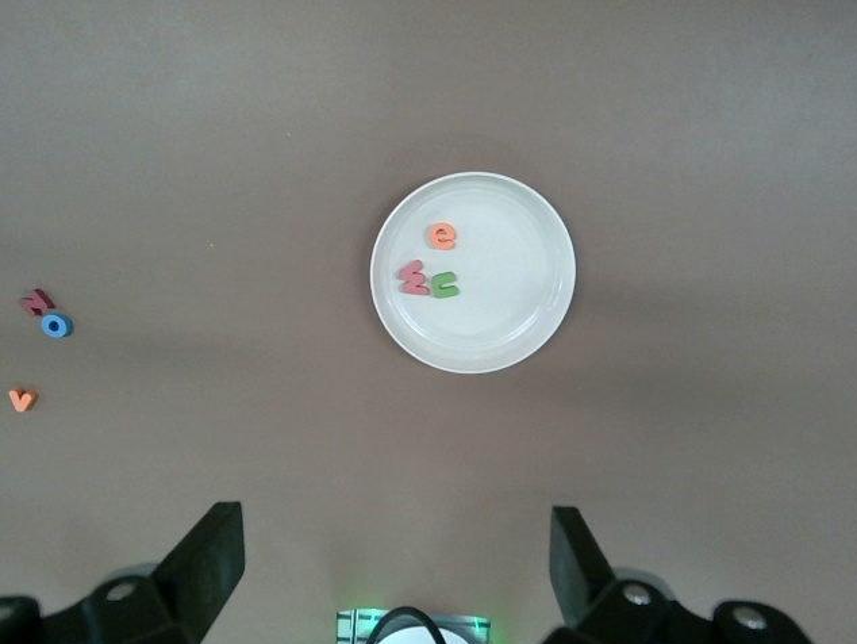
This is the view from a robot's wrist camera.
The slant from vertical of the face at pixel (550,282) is 62 deg.
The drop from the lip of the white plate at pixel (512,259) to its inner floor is 1.9 centimetres.
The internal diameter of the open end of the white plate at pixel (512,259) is 18.8 centimetres.
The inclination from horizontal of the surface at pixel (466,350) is 24 deg.
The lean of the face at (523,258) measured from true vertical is 86 deg.
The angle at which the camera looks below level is 73 deg.
